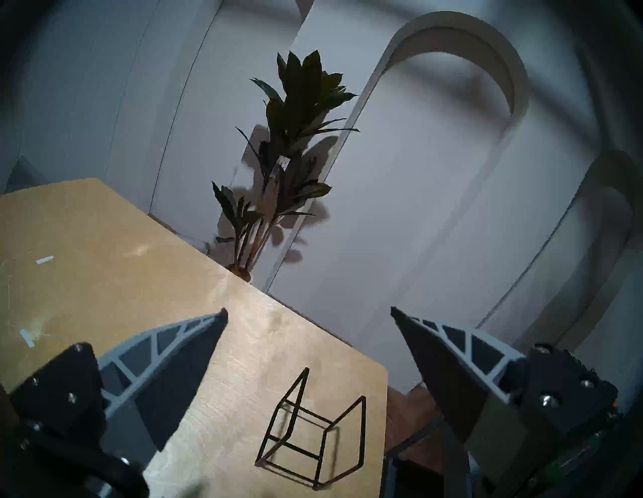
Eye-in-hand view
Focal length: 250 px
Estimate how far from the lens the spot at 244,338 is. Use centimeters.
54.8 cm
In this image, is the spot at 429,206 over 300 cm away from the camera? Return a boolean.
False
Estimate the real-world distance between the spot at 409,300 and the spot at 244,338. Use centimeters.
118.0 cm
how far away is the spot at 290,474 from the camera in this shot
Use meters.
0.343 m
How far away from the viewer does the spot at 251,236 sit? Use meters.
1.585 m
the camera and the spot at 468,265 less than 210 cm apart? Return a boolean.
True
